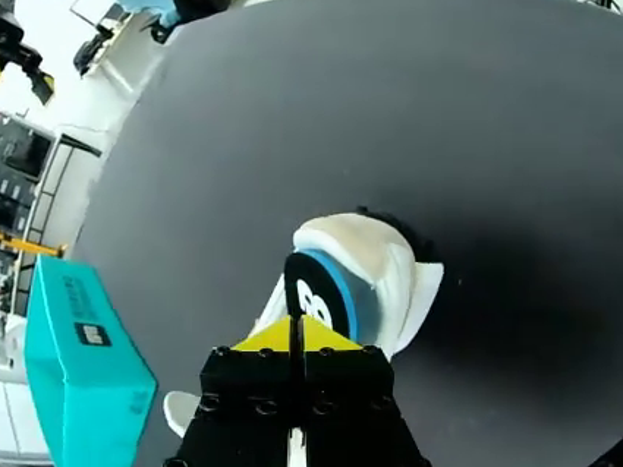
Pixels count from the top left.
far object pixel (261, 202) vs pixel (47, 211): pixel (47, 211)
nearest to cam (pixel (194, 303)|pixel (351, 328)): pixel (351, 328)
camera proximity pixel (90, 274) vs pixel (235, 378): pixel (235, 378)
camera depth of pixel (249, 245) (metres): 0.339
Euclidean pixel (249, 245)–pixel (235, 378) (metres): 0.270
